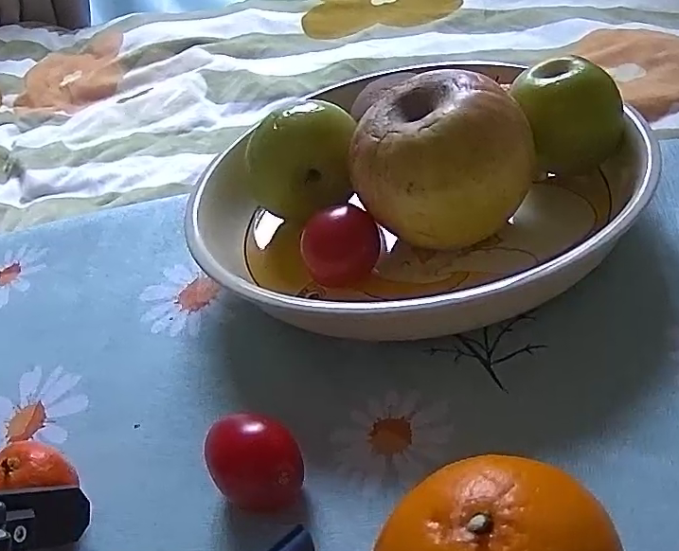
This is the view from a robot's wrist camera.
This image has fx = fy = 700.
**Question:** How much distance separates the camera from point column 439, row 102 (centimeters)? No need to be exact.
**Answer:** I'd estimate 26 centimeters.

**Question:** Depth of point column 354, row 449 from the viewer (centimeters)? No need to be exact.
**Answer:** About 22 centimeters.

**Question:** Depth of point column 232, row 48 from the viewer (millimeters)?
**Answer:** It's about 1076 millimeters away.

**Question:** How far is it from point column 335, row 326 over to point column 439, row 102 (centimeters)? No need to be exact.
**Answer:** Around 9 centimeters.

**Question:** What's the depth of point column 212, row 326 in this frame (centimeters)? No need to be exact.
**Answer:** Close to 29 centimeters.

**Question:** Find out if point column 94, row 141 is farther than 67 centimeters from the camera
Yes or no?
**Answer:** Yes

